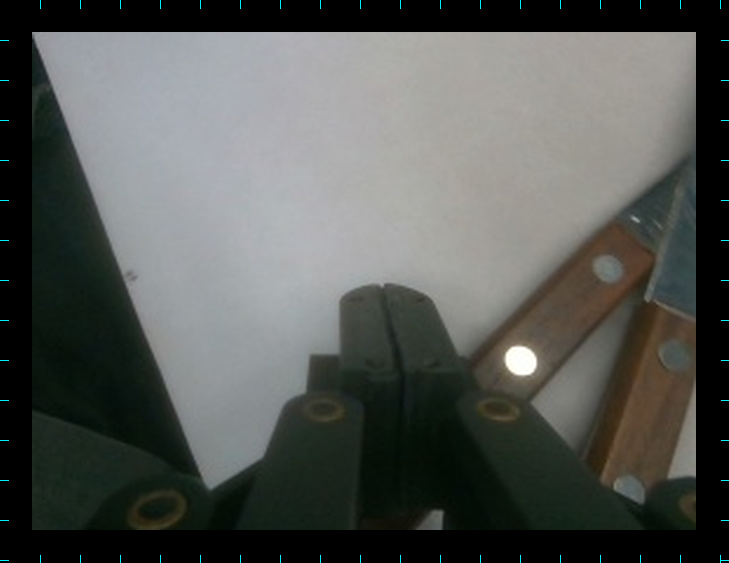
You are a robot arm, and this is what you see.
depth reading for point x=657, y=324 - 10.4 cm
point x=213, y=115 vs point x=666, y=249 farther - point x=213, y=115
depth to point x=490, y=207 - 12.1 cm
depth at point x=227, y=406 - 10.9 cm
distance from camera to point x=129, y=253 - 12.0 cm
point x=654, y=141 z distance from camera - 12.4 cm
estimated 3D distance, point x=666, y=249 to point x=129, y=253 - 12.0 cm
